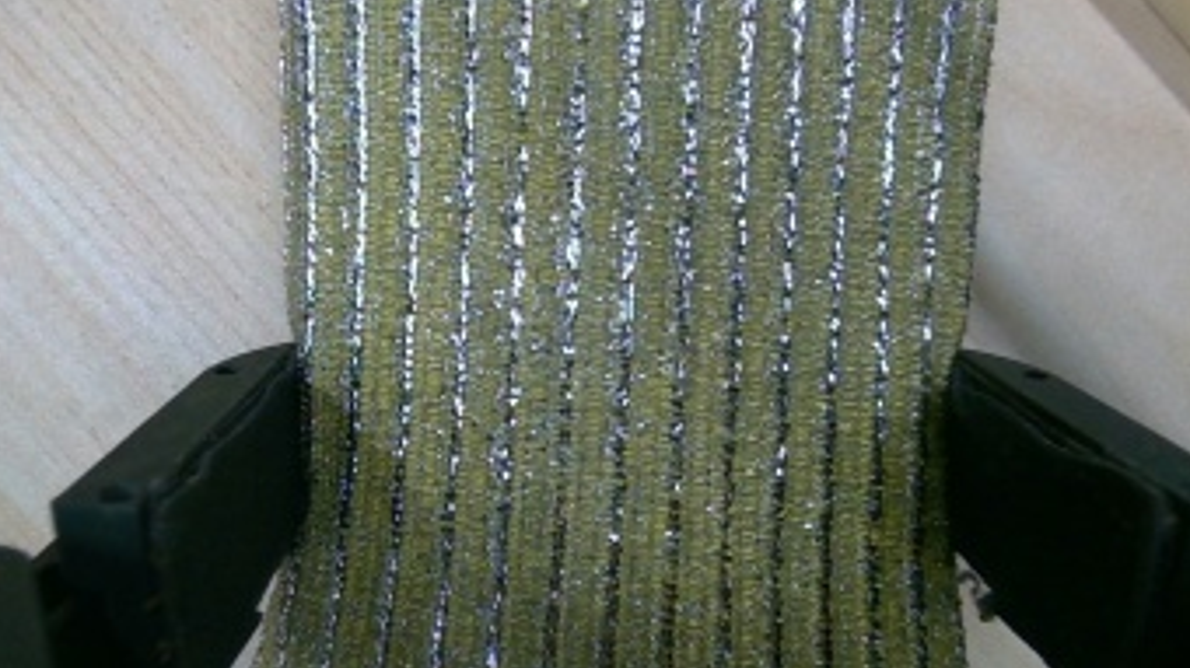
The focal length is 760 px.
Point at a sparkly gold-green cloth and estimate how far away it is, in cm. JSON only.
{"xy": [631, 120], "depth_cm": 8.1}
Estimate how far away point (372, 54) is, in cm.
8.1
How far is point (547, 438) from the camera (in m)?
0.083
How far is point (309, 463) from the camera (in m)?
0.086
